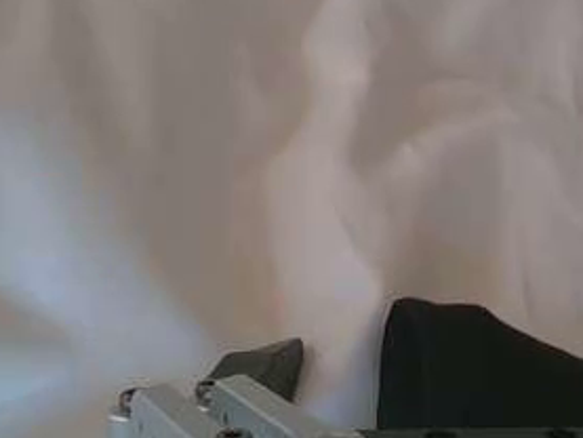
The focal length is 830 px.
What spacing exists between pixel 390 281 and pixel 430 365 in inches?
1.36

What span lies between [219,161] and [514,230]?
3.99 inches

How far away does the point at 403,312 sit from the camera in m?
0.21

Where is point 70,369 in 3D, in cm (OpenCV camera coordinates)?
(-4.7, 3.2, 19.3)

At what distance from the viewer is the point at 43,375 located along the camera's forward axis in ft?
0.62

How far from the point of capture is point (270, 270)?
0.756 ft

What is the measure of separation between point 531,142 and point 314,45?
0.09 metres

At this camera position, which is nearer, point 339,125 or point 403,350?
point 403,350

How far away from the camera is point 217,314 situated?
0.22 m

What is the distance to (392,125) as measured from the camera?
0.29 m

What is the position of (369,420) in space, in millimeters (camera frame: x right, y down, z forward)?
(20, 50, 210)

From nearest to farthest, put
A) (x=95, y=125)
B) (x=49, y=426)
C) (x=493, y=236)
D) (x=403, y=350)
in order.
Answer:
1. (x=49, y=426)
2. (x=403, y=350)
3. (x=95, y=125)
4. (x=493, y=236)

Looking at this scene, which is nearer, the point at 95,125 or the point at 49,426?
the point at 49,426

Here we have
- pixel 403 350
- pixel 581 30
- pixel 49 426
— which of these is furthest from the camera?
pixel 581 30

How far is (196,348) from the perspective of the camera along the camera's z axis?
21.1 cm

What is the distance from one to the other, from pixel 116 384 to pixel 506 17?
27.6 cm

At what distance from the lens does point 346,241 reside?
0.24 meters

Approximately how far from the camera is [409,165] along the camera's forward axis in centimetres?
27.9

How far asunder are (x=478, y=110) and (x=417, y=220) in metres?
0.08

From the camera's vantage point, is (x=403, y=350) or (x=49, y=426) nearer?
(x=49, y=426)

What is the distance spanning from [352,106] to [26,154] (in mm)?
116

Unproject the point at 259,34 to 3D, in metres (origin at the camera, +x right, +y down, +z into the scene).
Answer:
(-0.011, -0.066, 0.301)

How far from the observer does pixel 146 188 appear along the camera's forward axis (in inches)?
9.08
